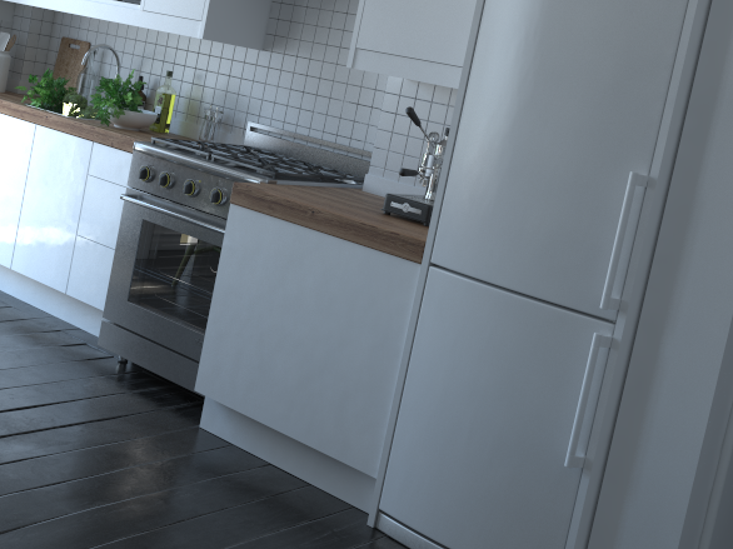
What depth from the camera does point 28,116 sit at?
482 cm

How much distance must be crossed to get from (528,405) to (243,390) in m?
1.05

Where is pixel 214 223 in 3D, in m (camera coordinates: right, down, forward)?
(-0.55, -0.19, 3.99)

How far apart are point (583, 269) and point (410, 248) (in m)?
0.55

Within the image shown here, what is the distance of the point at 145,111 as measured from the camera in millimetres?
4885

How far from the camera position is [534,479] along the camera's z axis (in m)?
3.08

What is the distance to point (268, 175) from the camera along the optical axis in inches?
160

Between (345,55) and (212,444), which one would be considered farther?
(345,55)

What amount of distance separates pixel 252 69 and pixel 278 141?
0.37m

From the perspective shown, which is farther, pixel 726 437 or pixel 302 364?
pixel 302 364

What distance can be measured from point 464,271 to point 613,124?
594 millimetres

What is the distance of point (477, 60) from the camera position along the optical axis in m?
3.14

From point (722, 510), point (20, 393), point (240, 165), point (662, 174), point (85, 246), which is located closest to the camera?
point (662, 174)

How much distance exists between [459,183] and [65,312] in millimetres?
2311

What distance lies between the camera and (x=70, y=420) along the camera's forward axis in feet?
12.1

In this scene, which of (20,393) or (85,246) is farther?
(85,246)

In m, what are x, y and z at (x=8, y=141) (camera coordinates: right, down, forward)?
(-1.64, -0.60, 4.92)

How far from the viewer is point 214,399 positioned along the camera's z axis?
3770 mm

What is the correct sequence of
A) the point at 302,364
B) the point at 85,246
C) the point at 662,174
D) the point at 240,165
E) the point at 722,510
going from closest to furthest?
the point at 662,174 → the point at 722,510 → the point at 302,364 → the point at 240,165 → the point at 85,246

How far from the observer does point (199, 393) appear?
4057mm

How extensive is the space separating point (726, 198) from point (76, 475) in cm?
197

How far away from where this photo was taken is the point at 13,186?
4.90 metres

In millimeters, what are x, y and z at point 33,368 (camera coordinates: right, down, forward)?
(-1250, 353, 4112)
